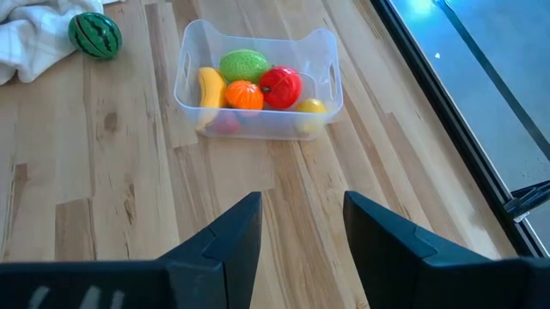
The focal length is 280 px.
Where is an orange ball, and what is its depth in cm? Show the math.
Pixel: (245, 95)
Opposite edges: (224, 95), (263, 95)
Span in pixels = 263 - 224 = 39 px
Physical span ~ 5.2 cm
Depth = focal length * physical span / span in pixels = 280 * 5.2 / 39 = 37.3 cm
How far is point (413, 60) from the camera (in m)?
0.477
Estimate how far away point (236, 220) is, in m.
0.079
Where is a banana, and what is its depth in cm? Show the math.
Pixel: (208, 86)
Opposite edges: (201, 98), (225, 99)
Span in pixels = sqrt((225 - 201)**2 + (99 - 98)**2) = 24 px
Physical span ~ 3.3 cm
Depth = focal length * physical span / span in pixels = 280 * 3.3 / 24 = 38.5 cm
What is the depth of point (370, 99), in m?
0.443
